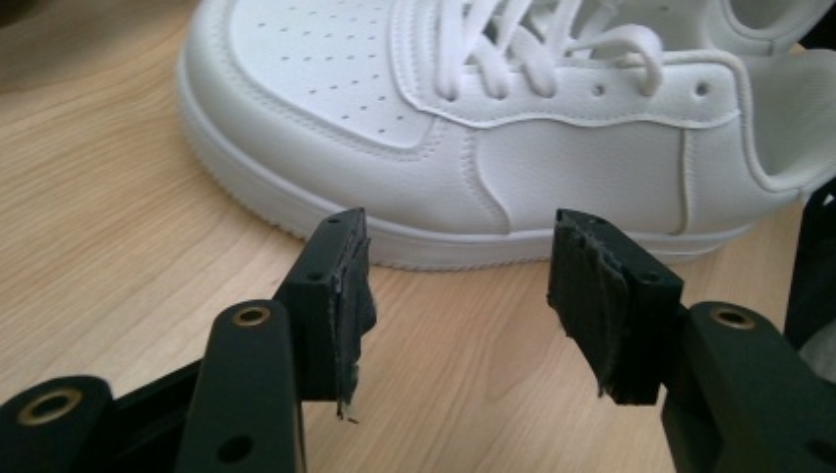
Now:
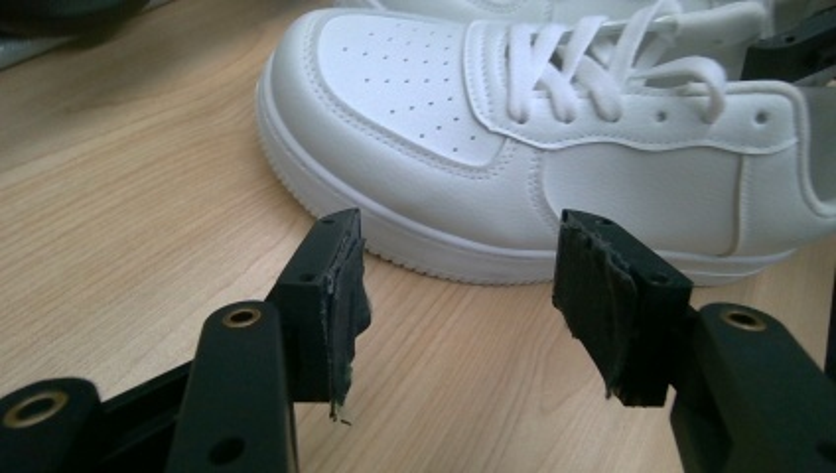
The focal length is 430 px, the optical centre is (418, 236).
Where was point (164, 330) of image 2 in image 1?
[79, 330]
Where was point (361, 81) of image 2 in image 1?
[279, 60]
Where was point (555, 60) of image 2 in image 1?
[489, 31]
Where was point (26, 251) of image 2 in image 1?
out of view
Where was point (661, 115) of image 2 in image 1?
[599, 88]
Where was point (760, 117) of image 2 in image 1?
[700, 89]
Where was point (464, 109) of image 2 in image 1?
[390, 87]
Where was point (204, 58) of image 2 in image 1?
[127, 38]
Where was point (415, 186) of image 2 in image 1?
[340, 171]
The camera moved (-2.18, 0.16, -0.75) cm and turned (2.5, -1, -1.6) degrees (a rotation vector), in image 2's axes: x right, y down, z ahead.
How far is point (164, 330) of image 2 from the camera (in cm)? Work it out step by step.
Match in image 1: (79, 330)
Lens distortion: small
Corrected for the turn = (79, 330) rotated by (-2.5, 1, 1.6) degrees = (85, 339)
Disparity in x = 85 − 164 = -79 px
Pixels from centre = 85 − 418 = -333 px
Depth = (focal length × move right − pixels from centre × move ahead) / disparity = (430 × (-2.18) − (-333) × (-0.75)) / (-79) = (-937.4 − 249.75) / (-79) = -1187.15 / (-79) = 15.0 cm
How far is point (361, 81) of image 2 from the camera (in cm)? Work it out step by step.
Match in image 1: (279, 60)
Lens distortion: small
Corrected for the turn = (279, 60) rotated by (-2.5, 1, 1.6) degrees = (294, 79)
Disparity in x = 294 − 361 = -67 px
Pixels from centre = 294 − 418 = -124 px
Depth = (focal length × move right − pixels from centre × move ahead) / disparity = (430 × (-2.18) − (-124) × (-0.75)) / (-67) = (-937.4 − 93) / (-67) = -1030.4 / (-67) = 15.4 cm
